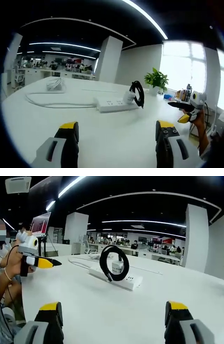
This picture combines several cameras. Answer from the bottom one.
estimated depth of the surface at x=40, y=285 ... 20.6 centimetres.
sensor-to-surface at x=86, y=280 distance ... 30.6 centimetres.
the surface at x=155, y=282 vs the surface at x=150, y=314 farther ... The surface at x=155, y=282.
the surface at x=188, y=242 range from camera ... 185.2 centimetres.
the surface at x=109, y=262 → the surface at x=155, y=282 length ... 35.8 centimetres.
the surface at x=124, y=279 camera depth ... 28.8 centimetres.
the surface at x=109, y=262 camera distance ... 63.1 centimetres.
